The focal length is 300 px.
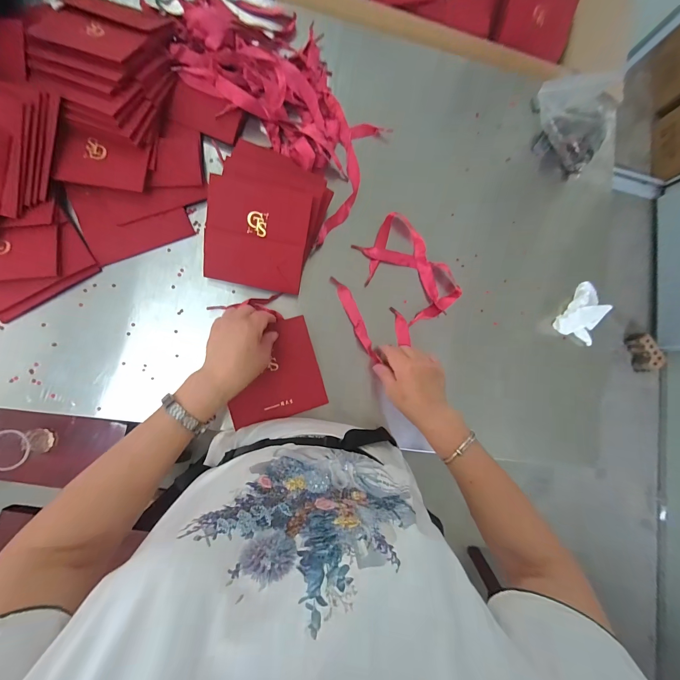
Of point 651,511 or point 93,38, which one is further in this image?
point 651,511

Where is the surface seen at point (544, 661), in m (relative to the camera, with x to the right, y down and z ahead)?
(0.138, 0.217, 0.203)

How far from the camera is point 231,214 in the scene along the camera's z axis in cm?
41.9

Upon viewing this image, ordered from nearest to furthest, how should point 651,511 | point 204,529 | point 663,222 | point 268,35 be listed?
point 204,529 < point 268,35 < point 651,511 < point 663,222

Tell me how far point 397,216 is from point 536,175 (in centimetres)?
29.2

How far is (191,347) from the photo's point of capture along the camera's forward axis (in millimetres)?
443

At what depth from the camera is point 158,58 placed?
43.6 cm

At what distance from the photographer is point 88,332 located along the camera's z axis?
42.7 centimetres

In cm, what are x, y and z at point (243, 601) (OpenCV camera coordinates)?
(-5.6, 15.1, 17.4)

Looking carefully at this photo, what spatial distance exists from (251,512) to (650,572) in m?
2.208

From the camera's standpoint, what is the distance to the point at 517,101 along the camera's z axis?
0.532 metres

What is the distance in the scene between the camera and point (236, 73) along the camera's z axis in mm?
448

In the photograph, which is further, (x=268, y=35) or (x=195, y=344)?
(x=268, y=35)

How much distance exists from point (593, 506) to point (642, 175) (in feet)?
5.670

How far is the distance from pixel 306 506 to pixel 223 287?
0.332m

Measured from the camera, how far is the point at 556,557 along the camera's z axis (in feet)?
1.003

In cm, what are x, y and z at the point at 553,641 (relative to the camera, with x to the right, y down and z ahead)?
(15.4, 21.7, 21.7)

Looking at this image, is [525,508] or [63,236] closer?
[525,508]

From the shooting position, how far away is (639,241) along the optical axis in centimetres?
150.9

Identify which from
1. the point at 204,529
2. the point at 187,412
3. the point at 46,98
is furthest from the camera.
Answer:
the point at 46,98

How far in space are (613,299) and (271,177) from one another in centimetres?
172.7

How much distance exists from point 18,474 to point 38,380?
34.0 centimetres

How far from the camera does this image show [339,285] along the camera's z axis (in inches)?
18.95
